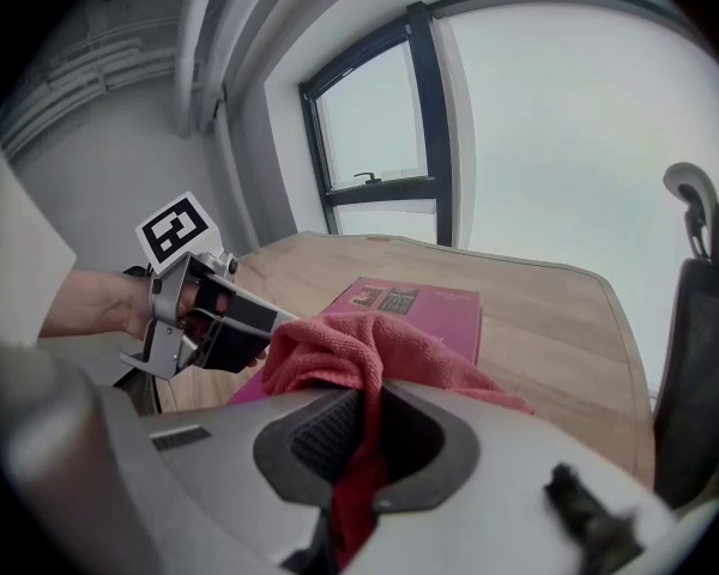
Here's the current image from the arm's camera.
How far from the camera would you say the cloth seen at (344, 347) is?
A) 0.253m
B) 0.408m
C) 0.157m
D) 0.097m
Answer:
D)
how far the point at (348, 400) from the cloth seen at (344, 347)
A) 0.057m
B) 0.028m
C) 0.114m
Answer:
B)
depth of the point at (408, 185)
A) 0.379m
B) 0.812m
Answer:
B)
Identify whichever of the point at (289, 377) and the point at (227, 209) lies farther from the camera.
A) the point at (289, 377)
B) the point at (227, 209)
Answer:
B)
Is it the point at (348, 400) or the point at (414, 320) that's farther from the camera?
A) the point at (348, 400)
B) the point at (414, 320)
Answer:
B)
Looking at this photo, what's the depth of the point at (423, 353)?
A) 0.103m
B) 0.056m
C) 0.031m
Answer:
A)
